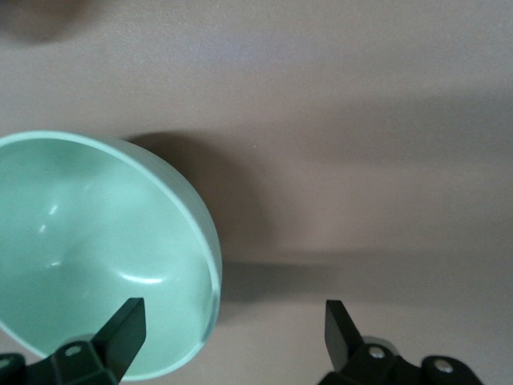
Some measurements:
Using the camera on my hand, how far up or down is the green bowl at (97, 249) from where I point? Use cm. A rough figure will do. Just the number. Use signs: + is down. -2
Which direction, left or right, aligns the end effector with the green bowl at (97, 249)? left
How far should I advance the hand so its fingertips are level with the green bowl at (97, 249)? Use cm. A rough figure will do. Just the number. 4
